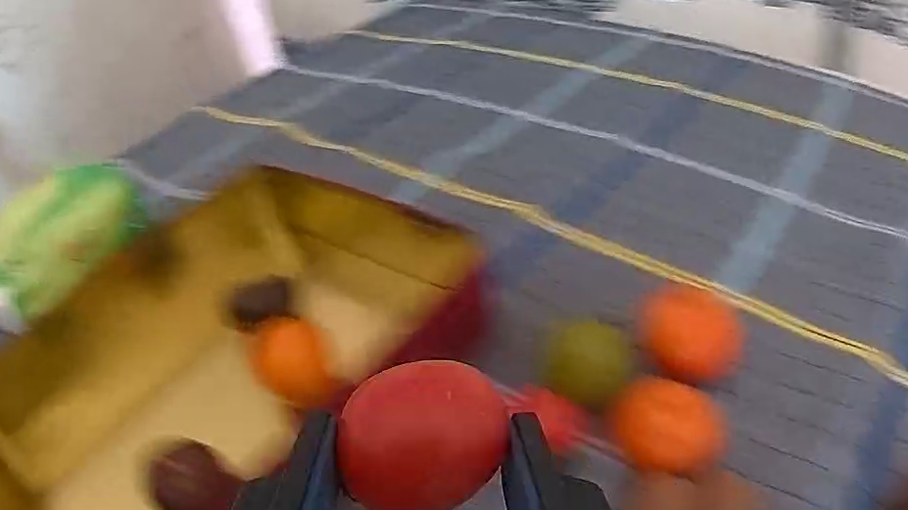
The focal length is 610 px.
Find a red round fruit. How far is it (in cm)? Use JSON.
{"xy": [424, 440], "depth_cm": 10.4}
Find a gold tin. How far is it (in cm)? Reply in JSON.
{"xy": [62, 420], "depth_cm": 28.4}
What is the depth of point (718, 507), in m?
0.177
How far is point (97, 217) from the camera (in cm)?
37.6
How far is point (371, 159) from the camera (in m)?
0.437
